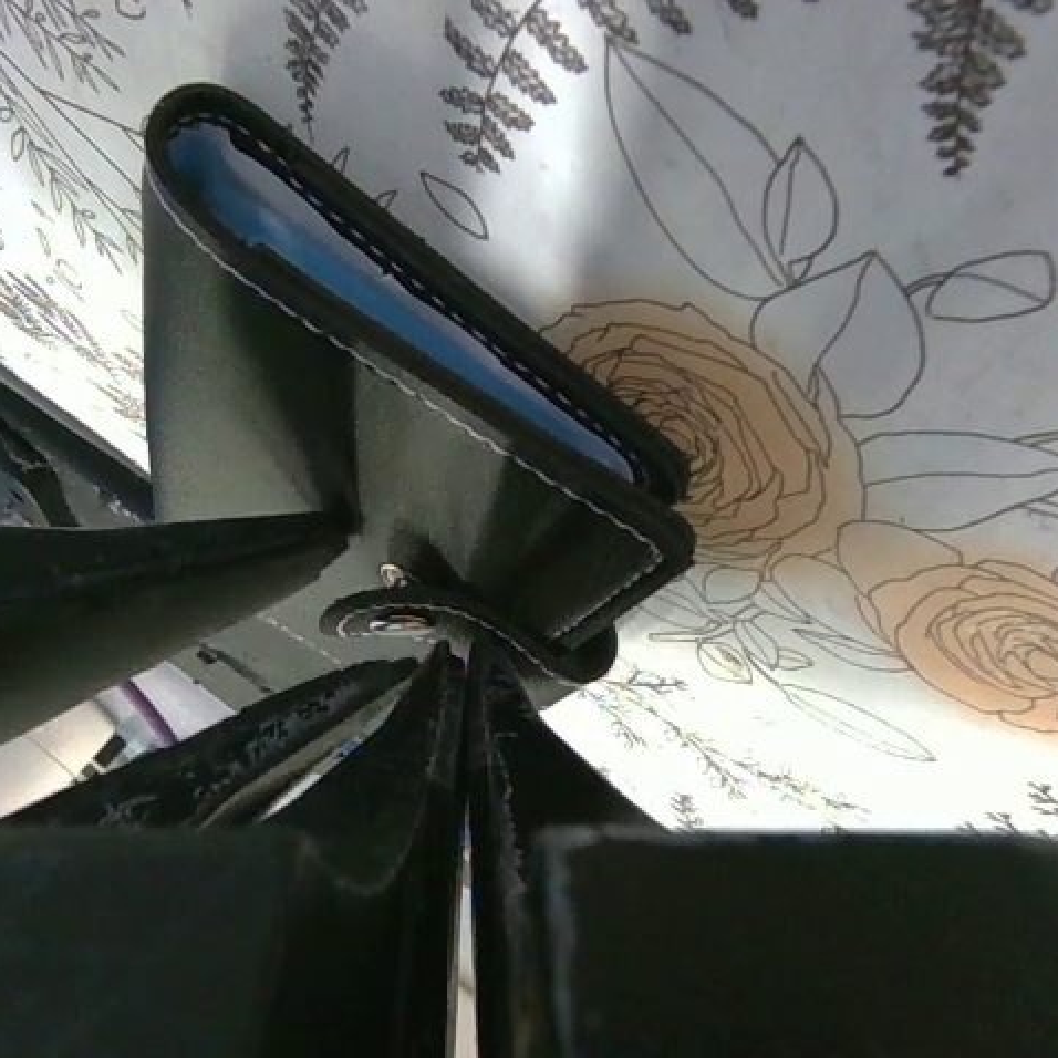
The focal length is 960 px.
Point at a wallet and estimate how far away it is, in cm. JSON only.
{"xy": [357, 395], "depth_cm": 11.4}
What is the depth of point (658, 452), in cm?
10.7
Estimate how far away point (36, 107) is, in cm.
13.7
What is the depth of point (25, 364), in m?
0.223
